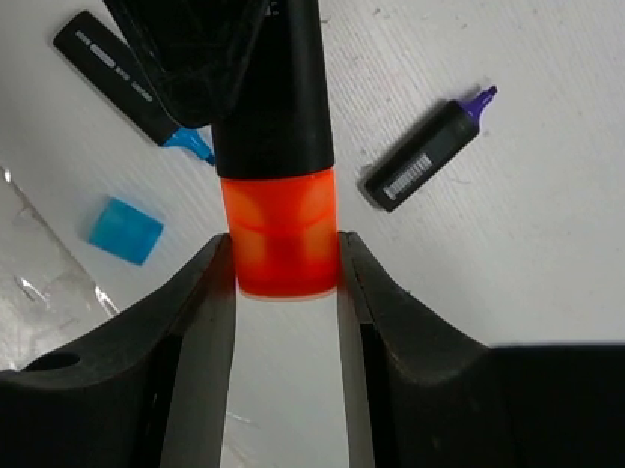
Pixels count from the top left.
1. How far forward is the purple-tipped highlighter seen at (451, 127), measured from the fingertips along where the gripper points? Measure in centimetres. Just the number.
16.0
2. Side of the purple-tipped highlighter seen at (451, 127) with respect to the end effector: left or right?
right
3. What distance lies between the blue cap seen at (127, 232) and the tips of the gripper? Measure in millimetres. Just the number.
180
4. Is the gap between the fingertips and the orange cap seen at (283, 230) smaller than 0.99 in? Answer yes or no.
Yes.
